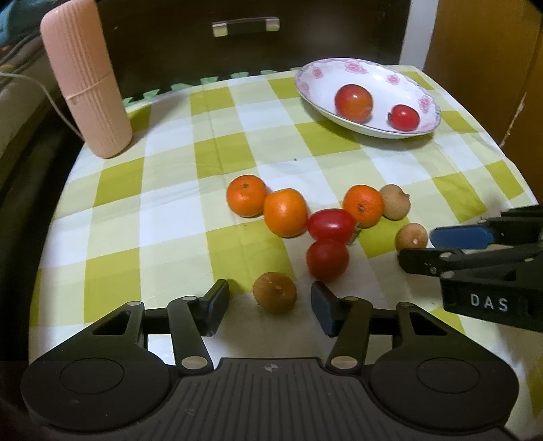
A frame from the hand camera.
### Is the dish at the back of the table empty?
No, there are two small red or orange fruits in it.

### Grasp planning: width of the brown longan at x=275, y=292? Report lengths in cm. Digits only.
2.8

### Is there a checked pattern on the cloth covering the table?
Yes, it's checked.

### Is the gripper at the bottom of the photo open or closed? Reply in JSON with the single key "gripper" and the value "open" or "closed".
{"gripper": "open"}

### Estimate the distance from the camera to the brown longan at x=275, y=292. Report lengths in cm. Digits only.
14.7

